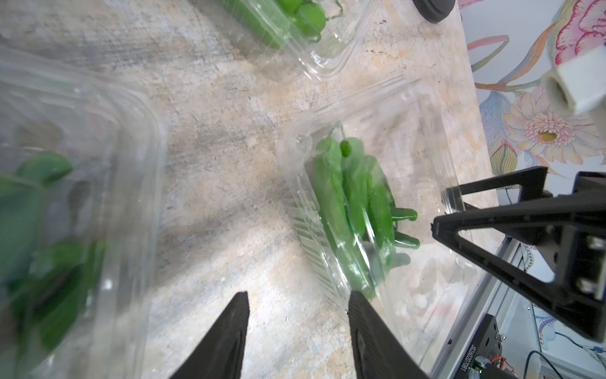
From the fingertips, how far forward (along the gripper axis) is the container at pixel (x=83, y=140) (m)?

Around 0.043m forward.

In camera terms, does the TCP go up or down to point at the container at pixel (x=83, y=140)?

Camera frame says up.

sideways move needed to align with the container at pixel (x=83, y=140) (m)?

0.110m left, more or less.

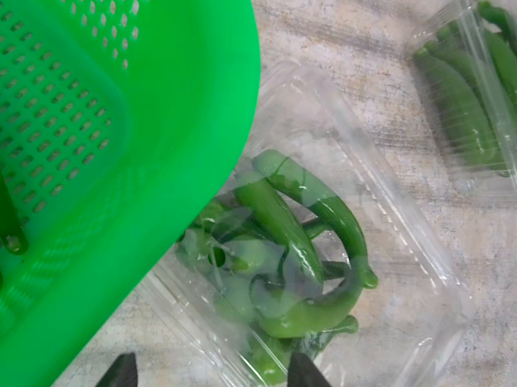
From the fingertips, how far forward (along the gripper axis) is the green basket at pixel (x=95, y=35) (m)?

Around 0.119m forward.

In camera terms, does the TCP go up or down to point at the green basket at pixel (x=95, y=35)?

Camera frame says up.

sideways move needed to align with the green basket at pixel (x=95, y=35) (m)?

0.063m left, more or less.

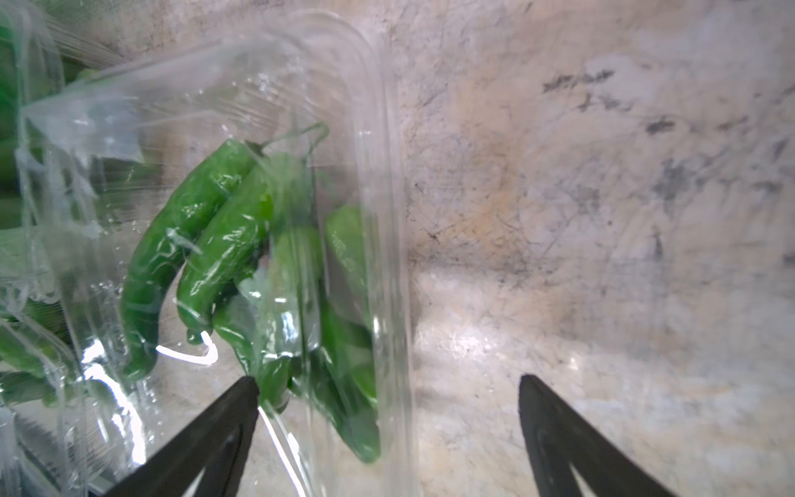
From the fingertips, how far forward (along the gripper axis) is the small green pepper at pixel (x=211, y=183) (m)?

Around 0.050m forward.

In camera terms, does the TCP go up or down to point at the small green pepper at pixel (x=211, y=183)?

Camera frame says up.

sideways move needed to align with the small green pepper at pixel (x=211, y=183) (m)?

0.075m left, more or less.

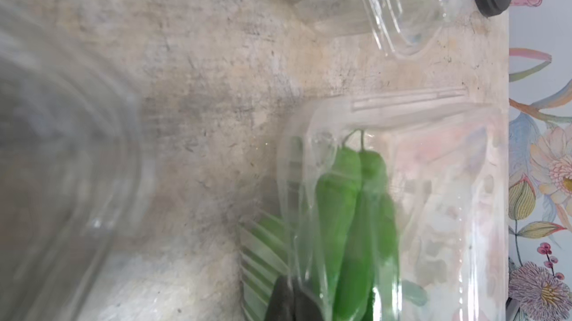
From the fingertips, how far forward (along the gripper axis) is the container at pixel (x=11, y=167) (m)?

Around 0.008m forward.

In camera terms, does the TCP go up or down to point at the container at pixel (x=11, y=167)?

Camera frame says up.

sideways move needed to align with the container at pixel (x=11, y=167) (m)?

0.079m left, more or less.

